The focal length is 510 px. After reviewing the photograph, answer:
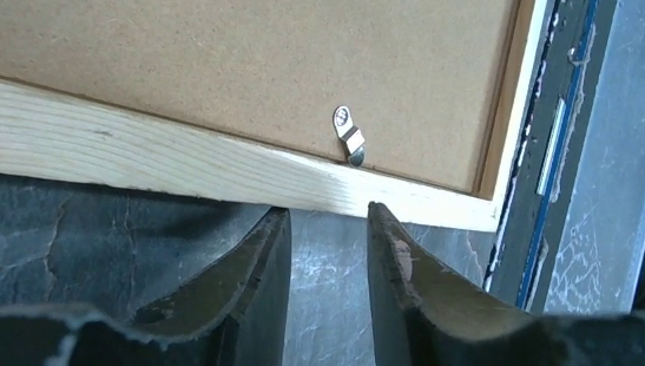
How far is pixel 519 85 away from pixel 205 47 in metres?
0.173

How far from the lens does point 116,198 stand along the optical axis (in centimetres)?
12.3

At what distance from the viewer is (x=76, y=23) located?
0.326 ft

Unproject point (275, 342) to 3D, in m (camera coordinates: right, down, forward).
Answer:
(-0.010, 0.032, 0.106)

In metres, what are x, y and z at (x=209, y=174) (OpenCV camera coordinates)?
(-0.026, -0.002, 0.119)

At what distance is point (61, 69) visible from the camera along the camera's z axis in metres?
0.099

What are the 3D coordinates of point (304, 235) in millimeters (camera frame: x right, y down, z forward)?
(-6, 18, 177)

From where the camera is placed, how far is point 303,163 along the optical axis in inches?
5.54

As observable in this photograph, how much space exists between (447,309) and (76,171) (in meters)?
0.071

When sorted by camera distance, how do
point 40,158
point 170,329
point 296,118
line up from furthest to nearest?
point 296,118
point 40,158
point 170,329

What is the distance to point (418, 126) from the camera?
0.198m

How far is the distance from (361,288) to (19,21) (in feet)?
0.509

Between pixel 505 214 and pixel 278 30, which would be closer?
pixel 278 30

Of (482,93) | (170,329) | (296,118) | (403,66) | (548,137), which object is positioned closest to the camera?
(170,329)

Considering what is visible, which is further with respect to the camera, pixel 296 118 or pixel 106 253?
pixel 296 118

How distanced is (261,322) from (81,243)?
57mm

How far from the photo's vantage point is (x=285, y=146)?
14.8 centimetres

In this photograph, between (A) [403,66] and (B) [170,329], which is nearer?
(B) [170,329]

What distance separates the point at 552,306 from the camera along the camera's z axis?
0.413 meters

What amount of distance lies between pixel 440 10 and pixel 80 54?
0.138 metres

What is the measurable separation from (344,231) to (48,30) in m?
0.124

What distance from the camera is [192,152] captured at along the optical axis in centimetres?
11.4

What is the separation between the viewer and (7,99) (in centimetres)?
8.6
